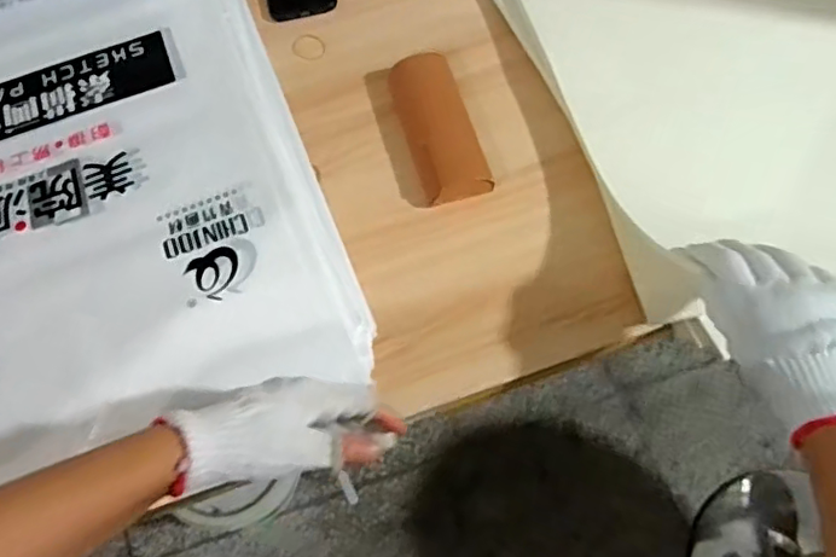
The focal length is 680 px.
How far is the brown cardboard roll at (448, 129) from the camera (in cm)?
66.9
